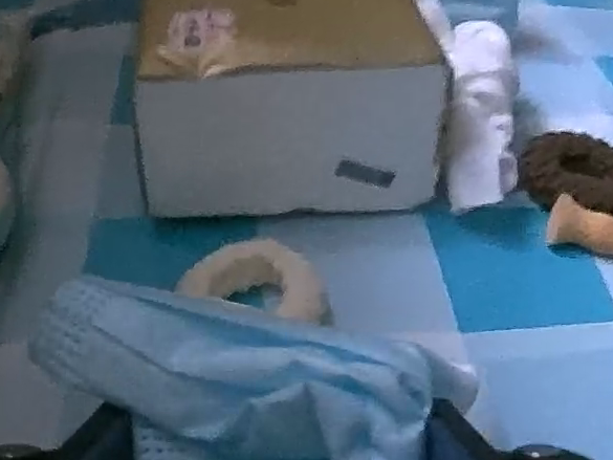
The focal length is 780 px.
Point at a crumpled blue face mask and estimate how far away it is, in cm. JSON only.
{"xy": [269, 417], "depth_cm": 14.0}
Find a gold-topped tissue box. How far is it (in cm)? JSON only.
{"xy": [290, 71], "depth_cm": 22.5}
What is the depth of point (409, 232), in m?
0.261
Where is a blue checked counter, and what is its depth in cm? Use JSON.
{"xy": [510, 270], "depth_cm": 24.7}
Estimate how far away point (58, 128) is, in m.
0.302
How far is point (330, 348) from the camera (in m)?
0.145
